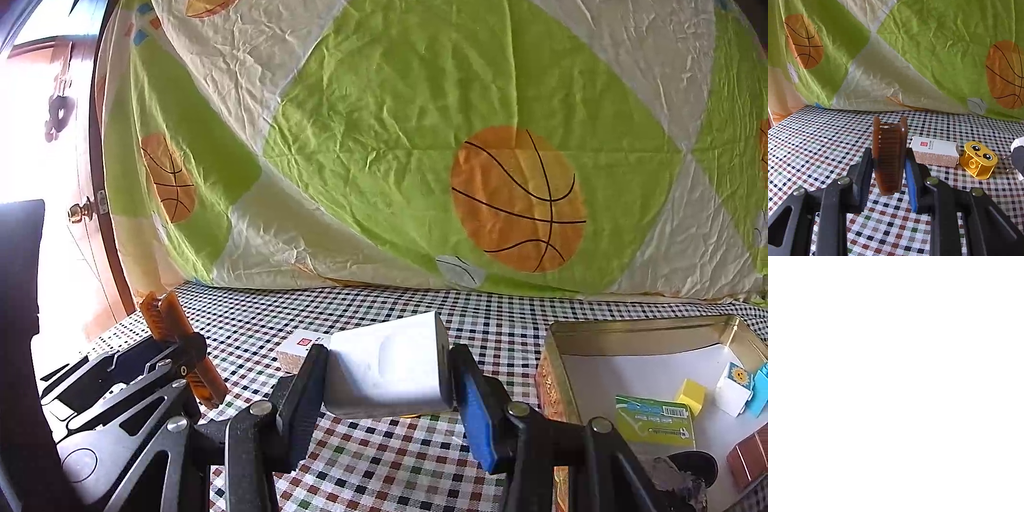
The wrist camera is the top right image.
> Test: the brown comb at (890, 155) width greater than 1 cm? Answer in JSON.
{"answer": true}
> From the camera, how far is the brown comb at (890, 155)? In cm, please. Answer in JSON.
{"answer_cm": 10}
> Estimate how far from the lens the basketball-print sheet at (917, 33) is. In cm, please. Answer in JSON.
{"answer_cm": 27}
